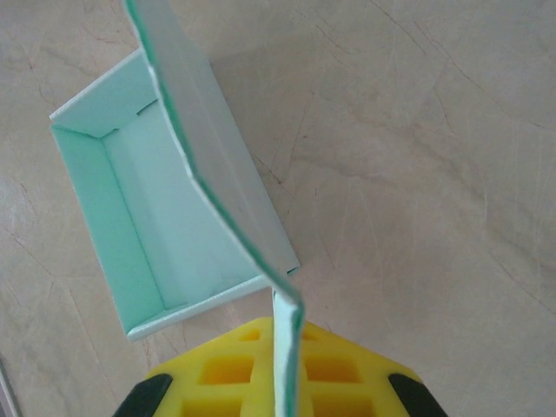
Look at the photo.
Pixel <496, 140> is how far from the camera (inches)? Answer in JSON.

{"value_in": 7.0}

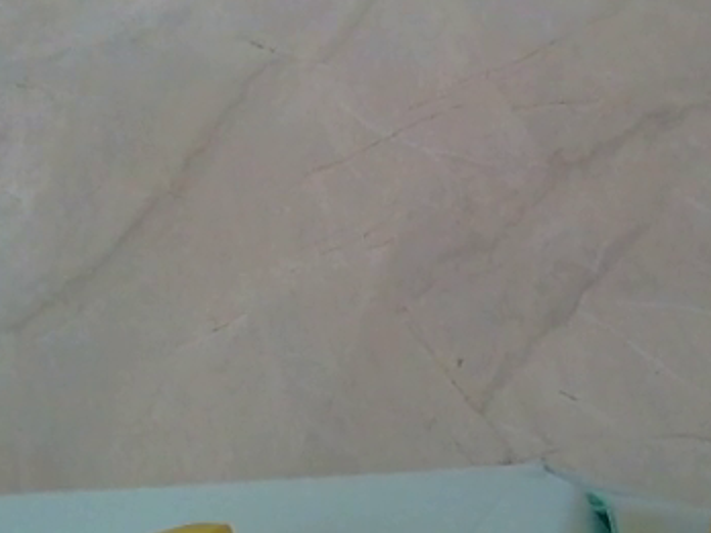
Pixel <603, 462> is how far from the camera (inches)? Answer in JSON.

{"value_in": 7.3}

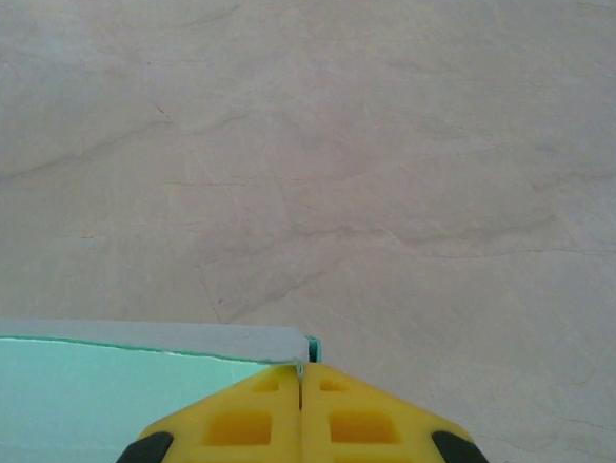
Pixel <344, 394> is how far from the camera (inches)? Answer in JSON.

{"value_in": 3.0}

